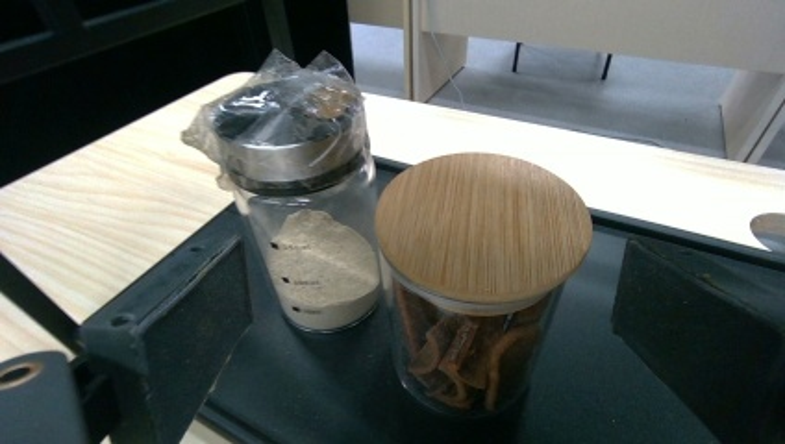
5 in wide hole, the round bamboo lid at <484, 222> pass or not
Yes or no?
yes
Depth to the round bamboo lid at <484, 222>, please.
12.7 cm
